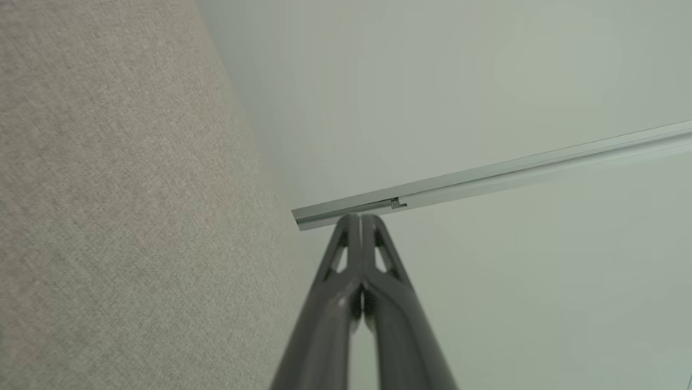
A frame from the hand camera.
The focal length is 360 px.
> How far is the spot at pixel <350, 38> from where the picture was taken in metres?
0.629 m
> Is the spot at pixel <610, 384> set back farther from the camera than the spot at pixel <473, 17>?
yes
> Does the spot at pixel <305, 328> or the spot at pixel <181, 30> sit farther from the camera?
the spot at pixel <181, 30>
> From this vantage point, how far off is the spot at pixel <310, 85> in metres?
0.673 m
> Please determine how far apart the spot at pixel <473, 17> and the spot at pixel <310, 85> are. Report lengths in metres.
0.306 m
